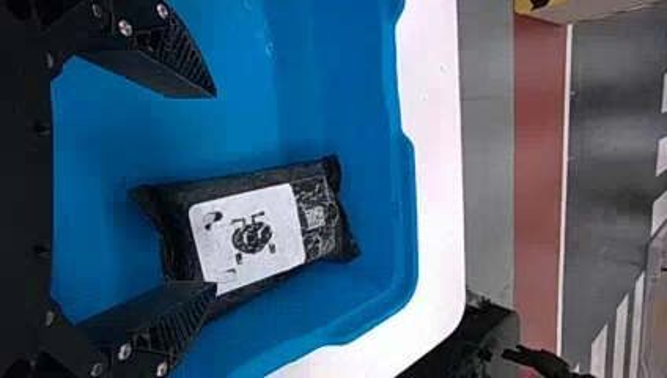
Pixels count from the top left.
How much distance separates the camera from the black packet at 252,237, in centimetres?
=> 21.2 cm, roughly.
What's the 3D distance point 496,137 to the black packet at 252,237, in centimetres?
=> Around 201.7 cm.
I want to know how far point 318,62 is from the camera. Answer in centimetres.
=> Estimated at 25.9 cm.
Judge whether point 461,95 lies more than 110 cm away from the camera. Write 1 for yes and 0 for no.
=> 1
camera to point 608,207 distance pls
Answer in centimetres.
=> The depth is 357.7 cm.
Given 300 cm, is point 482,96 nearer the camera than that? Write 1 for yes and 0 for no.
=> 1
